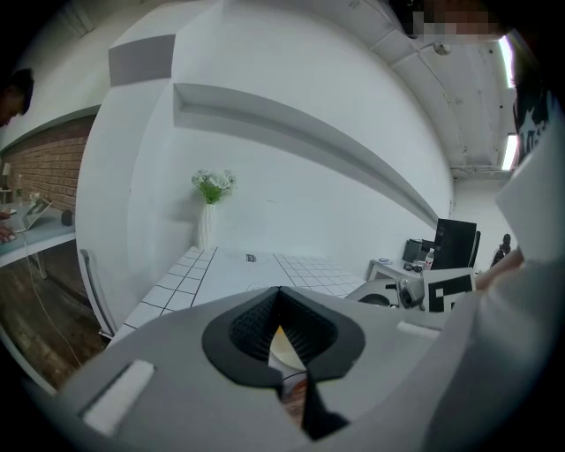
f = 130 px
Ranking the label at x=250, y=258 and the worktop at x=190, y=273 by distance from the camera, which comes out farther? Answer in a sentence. The label is more distant.
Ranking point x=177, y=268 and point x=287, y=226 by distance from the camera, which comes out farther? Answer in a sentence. Point x=287, y=226 is more distant.
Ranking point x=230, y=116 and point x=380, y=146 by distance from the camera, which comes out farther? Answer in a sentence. Point x=380, y=146 is more distant.
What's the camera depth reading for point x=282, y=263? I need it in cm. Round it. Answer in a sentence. Its depth is about 61 cm.
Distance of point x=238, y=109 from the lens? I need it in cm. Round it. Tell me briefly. 53 cm from the camera.
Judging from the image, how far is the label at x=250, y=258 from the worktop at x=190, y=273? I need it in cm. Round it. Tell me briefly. About 28 cm, straight-line.
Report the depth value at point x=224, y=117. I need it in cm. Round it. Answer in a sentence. It's roughly 54 cm from the lens.
